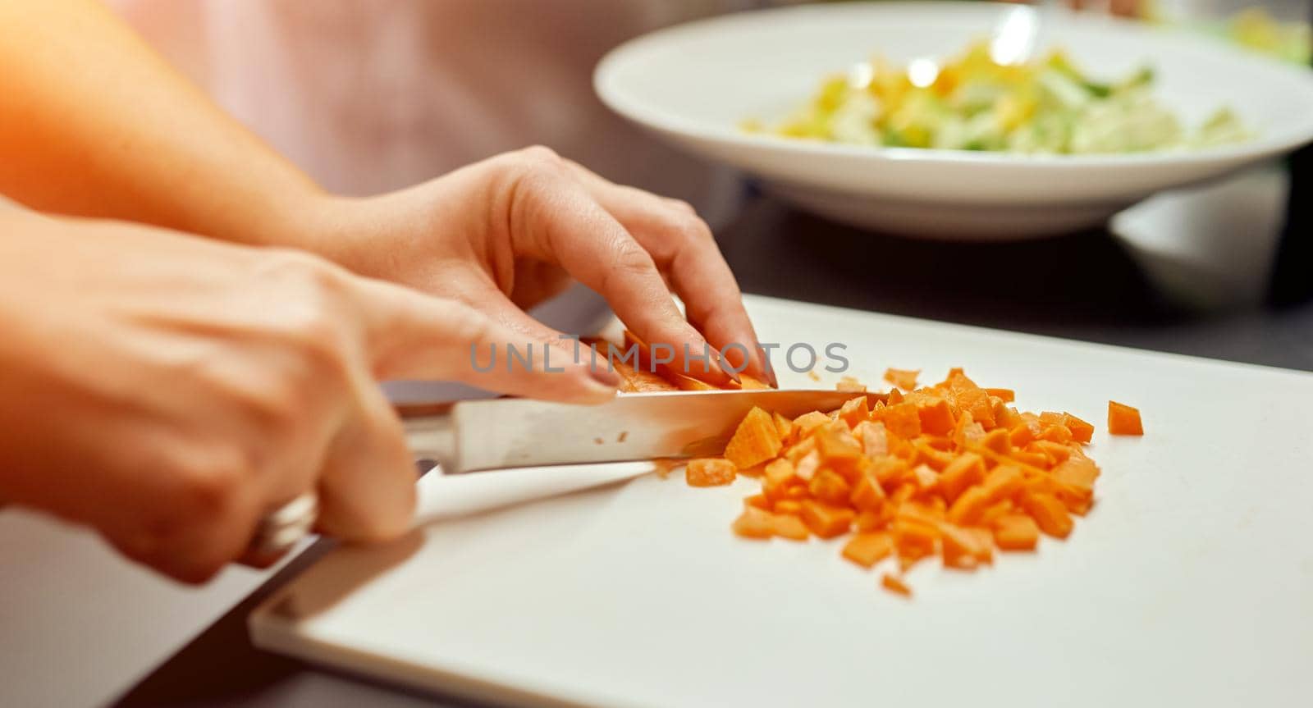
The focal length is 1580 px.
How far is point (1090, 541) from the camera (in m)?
0.445
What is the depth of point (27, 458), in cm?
36.3
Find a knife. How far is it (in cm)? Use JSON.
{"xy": [594, 428], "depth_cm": 46.4}
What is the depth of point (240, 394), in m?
0.367
